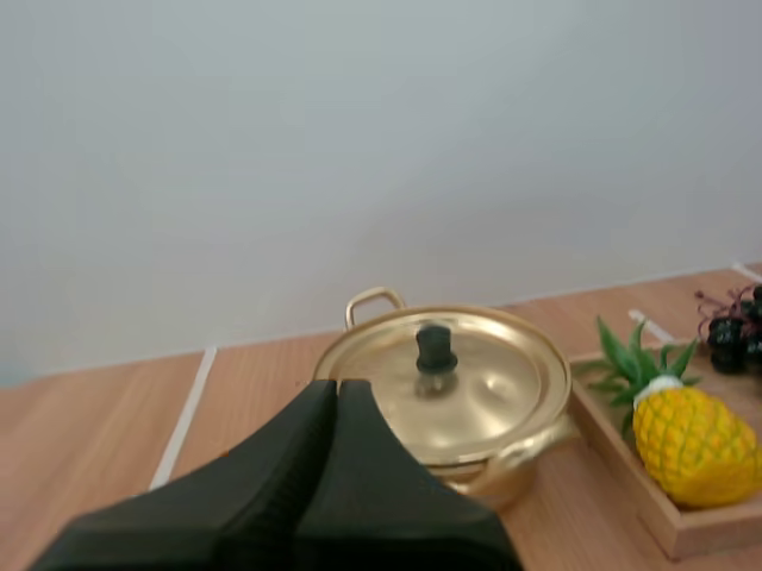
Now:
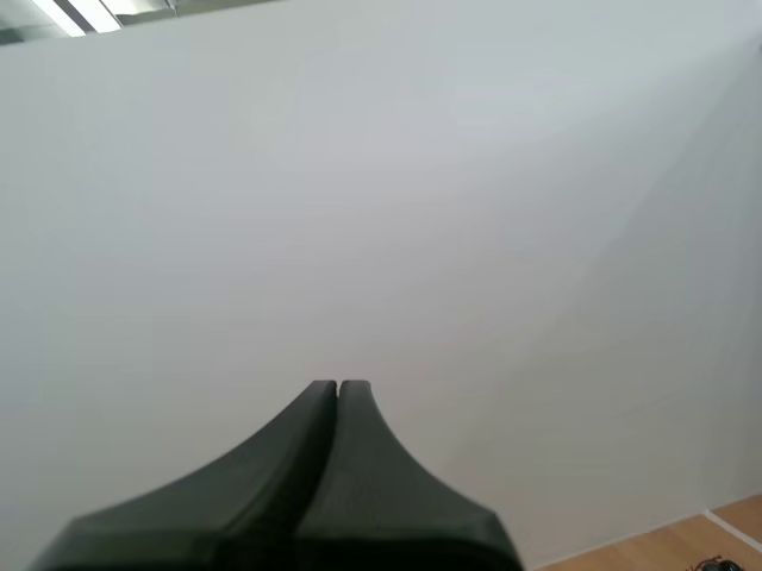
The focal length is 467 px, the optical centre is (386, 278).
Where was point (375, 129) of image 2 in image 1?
out of view
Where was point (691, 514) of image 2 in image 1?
[718, 267]
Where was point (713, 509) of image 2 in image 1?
[746, 264]
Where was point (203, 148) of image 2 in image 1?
out of view
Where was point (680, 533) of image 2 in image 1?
[702, 280]
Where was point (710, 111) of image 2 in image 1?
out of view
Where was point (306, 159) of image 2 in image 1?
out of view
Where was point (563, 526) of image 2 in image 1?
[570, 257]
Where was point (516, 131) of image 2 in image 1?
out of view
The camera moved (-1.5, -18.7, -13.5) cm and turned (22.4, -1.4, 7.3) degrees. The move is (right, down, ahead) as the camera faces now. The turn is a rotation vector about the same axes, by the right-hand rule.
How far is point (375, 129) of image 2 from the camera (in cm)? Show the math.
In image 1: out of view, so can't triangulate
Depth by eye: about 56.1 cm
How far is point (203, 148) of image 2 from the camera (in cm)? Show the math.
In image 1: out of view, so can't triangulate
Depth by eye: about 53.6 cm
